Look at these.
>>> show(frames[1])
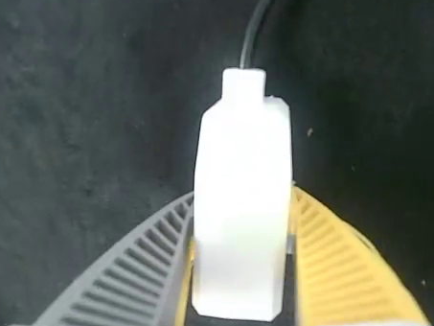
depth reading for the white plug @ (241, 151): 9.6 cm.
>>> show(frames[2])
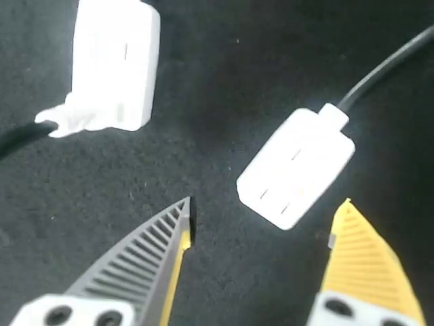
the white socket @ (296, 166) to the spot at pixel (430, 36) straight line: 8.1 cm.
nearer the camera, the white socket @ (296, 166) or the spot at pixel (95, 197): The white socket @ (296, 166).
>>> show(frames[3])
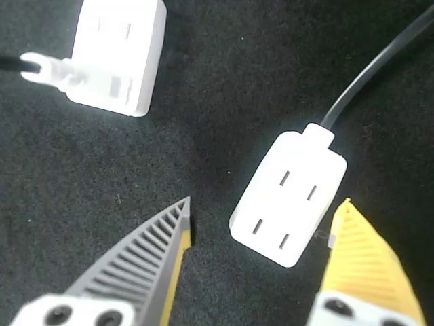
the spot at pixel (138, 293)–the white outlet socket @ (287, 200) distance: 6.3 cm.
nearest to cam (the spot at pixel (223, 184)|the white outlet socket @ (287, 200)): The white outlet socket @ (287, 200).
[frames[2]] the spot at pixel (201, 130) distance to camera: 14.9 cm.
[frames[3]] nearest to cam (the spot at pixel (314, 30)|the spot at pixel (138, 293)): The spot at pixel (138, 293).
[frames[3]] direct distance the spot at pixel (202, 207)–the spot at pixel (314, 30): 9.2 cm.
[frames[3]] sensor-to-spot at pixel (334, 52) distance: 13.4 cm.
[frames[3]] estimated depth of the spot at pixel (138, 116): 13.8 cm.
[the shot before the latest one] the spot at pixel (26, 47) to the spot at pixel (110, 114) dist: 6.3 cm.
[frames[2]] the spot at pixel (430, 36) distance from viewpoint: 13.2 cm.
